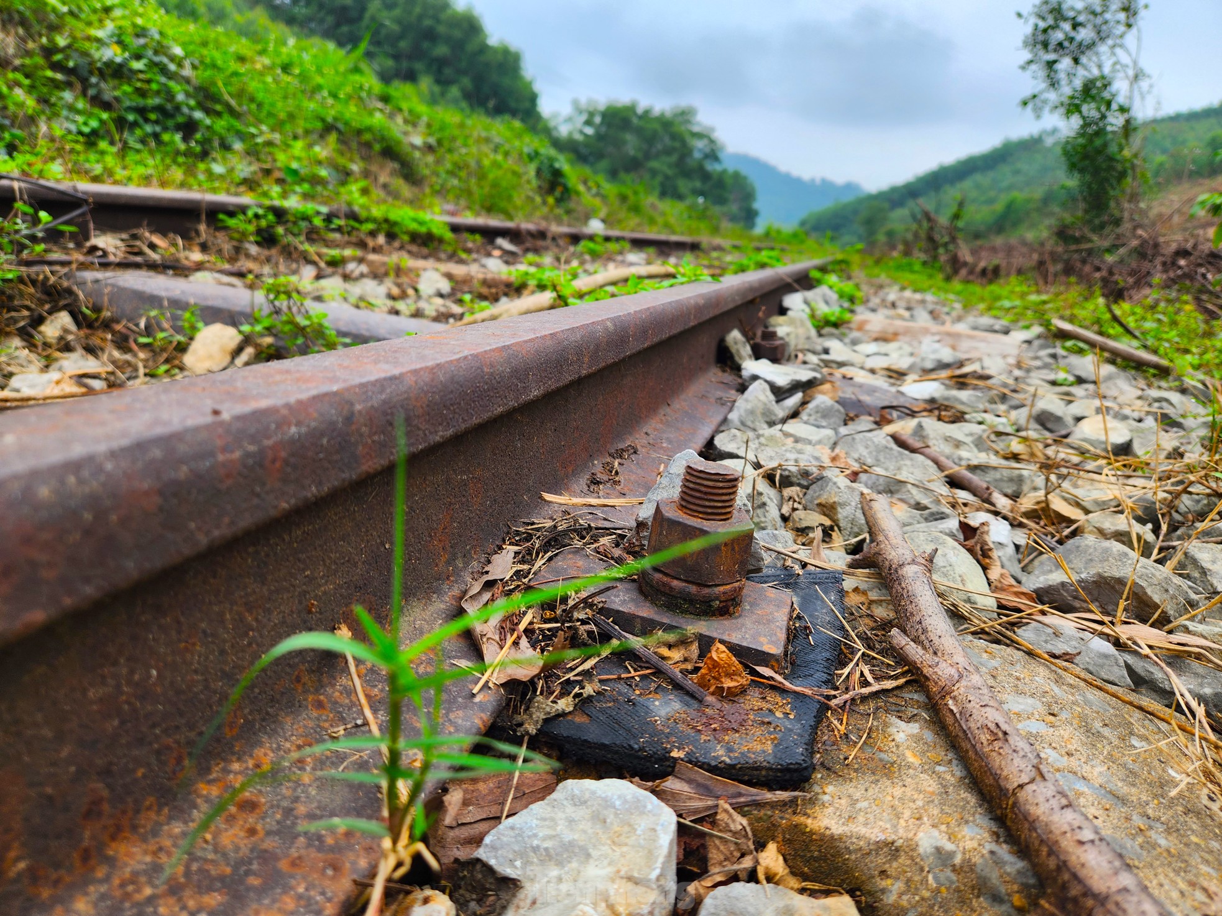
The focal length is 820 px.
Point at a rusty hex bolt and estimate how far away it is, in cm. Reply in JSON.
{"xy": [708, 564], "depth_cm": 33.4}
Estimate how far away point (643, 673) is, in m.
0.32
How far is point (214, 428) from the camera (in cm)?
19.9
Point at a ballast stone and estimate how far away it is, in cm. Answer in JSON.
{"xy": [1109, 580], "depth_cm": 43.3}
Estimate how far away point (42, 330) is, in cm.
61.9
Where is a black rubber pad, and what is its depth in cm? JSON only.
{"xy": [727, 731], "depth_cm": 29.6}
